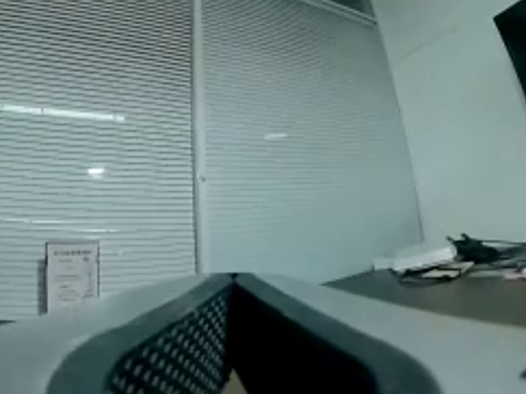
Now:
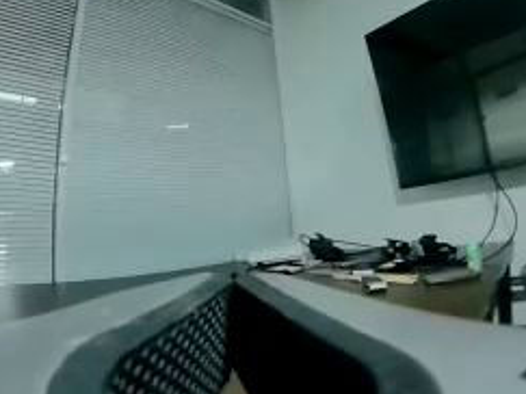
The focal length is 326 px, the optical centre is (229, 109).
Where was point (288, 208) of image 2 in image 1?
[418, 209]
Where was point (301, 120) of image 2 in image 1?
[421, 115]
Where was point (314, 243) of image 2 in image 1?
[461, 244]
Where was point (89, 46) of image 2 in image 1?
[209, 54]
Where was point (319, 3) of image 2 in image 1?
out of view
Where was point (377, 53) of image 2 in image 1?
[507, 34]
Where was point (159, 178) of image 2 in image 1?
[293, 187]
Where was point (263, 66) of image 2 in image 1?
[372, 61]
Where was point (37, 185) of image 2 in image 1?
[174, 204]
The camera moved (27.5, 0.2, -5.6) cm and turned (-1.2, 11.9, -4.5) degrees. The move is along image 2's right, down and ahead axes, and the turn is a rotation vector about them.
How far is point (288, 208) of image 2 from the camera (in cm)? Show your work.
In image 1: (418, 209)
Lens distortion: too large to triangulate
Depth by eye ~ 189.1 cm
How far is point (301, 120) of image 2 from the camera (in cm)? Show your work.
In image 1: (421, 115)
Lens distortion: too large to triangulate
Depth by eye ~ 194.2 cm
